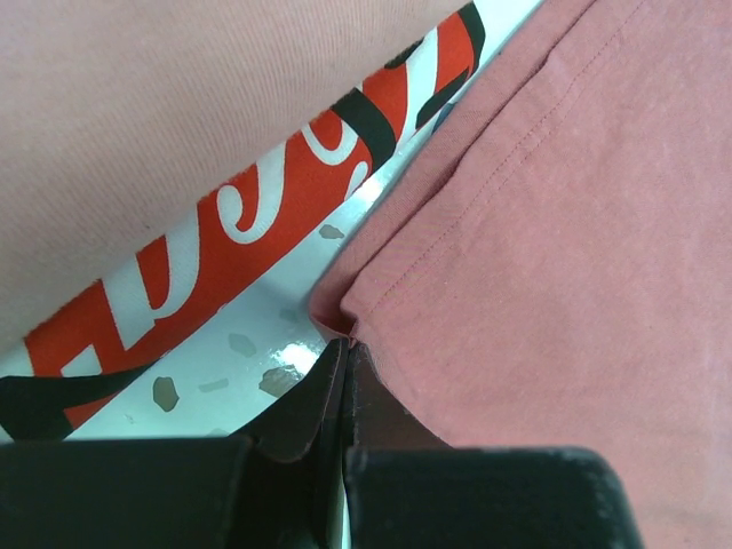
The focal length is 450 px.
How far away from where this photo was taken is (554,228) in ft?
0.598

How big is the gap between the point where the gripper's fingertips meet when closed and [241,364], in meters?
0.044

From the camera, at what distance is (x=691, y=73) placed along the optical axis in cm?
18.2

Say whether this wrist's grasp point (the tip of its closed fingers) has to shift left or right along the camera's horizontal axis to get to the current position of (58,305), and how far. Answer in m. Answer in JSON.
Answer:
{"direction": "left", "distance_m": 0.037}

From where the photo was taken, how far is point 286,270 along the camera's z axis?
0.159 meters

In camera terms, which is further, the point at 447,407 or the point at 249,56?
the point at 447,407

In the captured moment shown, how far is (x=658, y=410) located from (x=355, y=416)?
0.207m

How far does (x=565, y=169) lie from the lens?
0.584 feet

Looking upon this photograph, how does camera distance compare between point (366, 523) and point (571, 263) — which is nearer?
point (366, 523)

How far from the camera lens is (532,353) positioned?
194mm

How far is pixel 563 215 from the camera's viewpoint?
0.598 feet

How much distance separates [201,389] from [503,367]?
0.122 m

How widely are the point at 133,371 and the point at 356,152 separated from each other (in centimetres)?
6.5

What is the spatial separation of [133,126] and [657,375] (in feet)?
0.810

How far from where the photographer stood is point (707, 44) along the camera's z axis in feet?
0.591

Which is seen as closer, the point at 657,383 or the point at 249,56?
the point at 249,56

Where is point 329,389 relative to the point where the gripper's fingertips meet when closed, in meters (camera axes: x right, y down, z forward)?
(-0.002, 0.001, -0.047)

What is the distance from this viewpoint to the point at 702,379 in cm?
22.9

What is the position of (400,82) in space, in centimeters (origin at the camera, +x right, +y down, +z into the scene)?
(0.6, -4.4, 10.0)

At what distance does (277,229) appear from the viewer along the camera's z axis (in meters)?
0.093

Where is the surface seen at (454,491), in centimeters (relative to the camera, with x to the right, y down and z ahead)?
(0.6, 1.5, 3.2)

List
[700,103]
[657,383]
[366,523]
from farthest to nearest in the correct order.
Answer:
[657,383]
[700,103]
[366,523]

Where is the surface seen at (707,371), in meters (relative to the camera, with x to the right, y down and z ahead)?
(0.174, 0.048, 0.229)

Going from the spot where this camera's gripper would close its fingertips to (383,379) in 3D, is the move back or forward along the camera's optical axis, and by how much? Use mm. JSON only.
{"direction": "forward", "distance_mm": 30}

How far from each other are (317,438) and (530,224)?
0.445 ft

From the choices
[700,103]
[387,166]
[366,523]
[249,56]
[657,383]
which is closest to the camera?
[366,523]

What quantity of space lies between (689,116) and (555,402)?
0.137m
